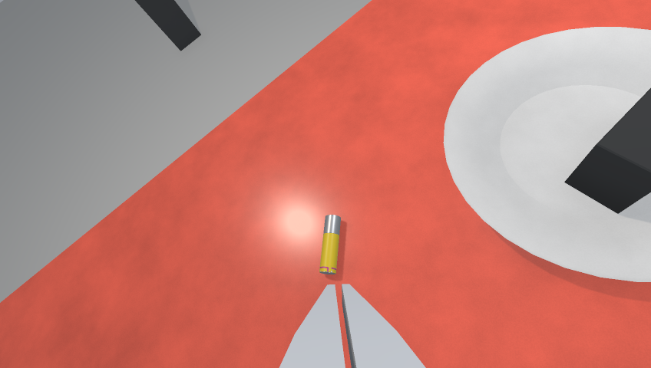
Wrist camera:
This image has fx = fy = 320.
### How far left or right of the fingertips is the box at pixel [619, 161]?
Probably 17.1cm right.

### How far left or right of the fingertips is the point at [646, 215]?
Probably 21.7cm right.

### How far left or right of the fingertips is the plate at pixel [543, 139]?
Probably 17.7cm right.

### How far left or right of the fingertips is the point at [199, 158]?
Probably 15.3cm left.

